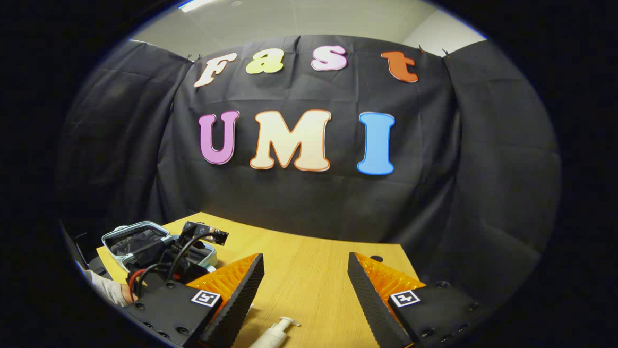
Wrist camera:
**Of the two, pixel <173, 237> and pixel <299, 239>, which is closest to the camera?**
Pixel <173, 237>.

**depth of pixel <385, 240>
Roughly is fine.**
28 in.

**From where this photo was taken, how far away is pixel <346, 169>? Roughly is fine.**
29 in.

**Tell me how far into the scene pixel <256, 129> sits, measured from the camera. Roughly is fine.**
32 in.

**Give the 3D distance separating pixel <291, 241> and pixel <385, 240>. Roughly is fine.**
18 in.

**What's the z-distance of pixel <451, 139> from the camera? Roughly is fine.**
24 in.

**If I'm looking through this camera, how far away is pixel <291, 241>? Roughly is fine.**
27 in.

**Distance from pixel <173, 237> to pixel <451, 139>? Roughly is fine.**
51 in.

